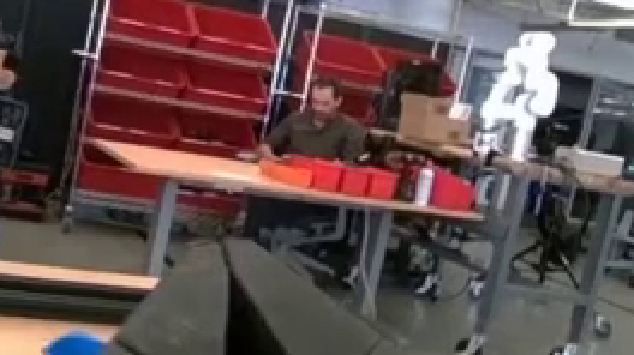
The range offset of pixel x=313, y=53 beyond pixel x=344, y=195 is 1.06 m.
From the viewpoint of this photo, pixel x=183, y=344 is 0.07 m away.
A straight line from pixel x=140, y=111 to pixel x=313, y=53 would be 1.06 m long.
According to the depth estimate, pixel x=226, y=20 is 4.42 m from the camera.
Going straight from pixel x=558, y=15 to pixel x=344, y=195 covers 2.98 m.
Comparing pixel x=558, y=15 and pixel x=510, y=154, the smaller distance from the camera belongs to pixel x=510, y=154.
